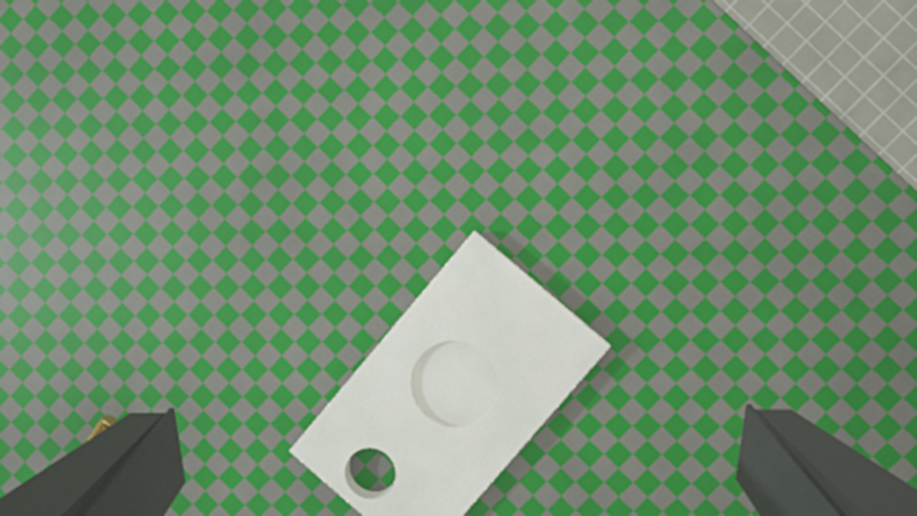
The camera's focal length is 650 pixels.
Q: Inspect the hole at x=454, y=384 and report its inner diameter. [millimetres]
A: 39
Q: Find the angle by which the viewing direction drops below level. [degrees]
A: 85
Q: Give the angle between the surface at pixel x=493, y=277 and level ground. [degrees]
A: 0
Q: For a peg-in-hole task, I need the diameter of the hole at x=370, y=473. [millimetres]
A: 23
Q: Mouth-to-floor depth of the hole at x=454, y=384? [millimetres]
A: 3
